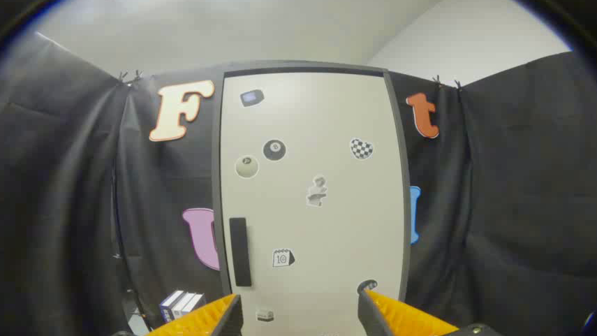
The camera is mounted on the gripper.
Question: what depth is the tall cream cabinet at (311, 219) at
I need it in cm. Format: JSON
Answer: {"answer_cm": 39.5}

Question: In terms of distance from the camera, does the black vertical handle at (239, 252) exceed point (122, 111)? Format: JSON
Answer: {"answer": false}

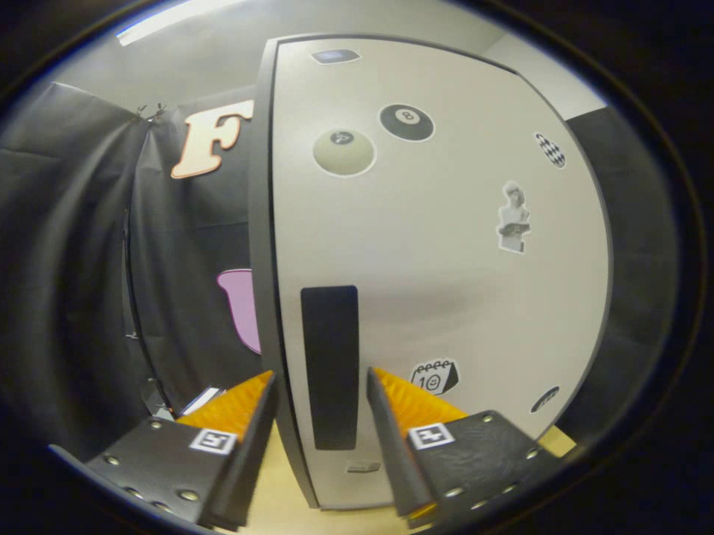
Question: what depth is the pale ball at (344, 152) at
I need it in cm. Format: JSON
Answer: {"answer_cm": 13.2}

Question: In terms of distance from the camera, does the calendar at (435, 376) exceed point (138, 249)? Format: JSON
Answer: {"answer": false}

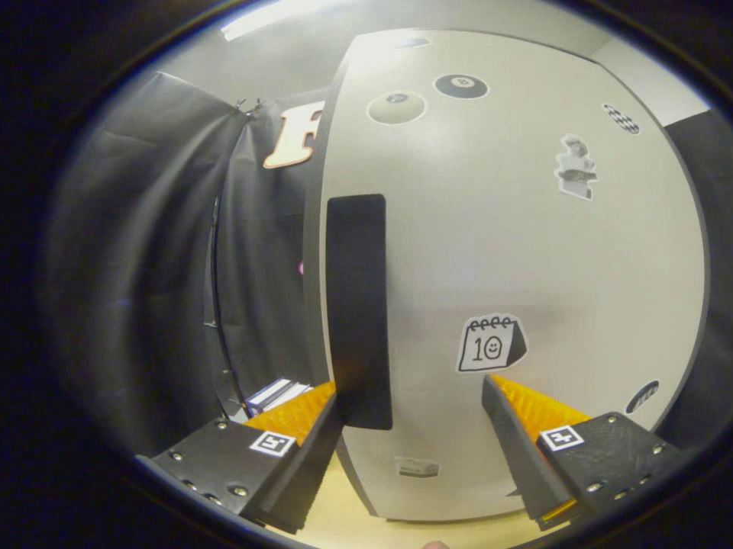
Question: what depth is point (531, 442) at
I need it in cm. Format: JSON
Answer: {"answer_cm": 5.8}

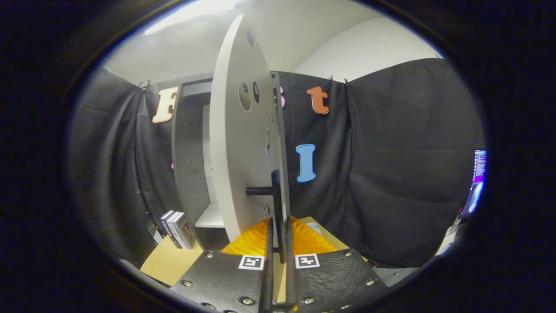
Question: what depth is point (214, 219) at
I need it in cm. Format: JSON
Answer: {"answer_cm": 49.1}

